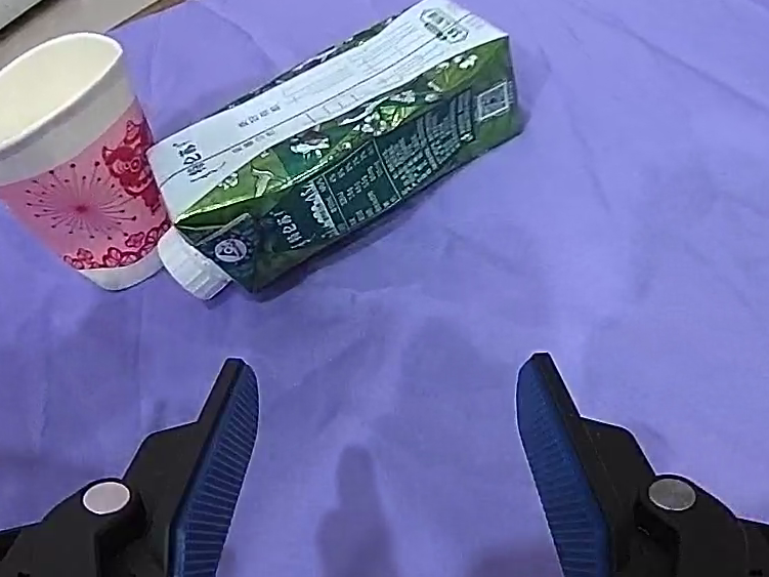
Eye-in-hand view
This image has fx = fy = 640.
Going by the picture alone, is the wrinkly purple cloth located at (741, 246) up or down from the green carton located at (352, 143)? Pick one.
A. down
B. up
A
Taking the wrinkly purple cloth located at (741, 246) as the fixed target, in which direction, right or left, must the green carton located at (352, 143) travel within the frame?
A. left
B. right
B
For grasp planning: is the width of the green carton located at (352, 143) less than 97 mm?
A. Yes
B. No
A
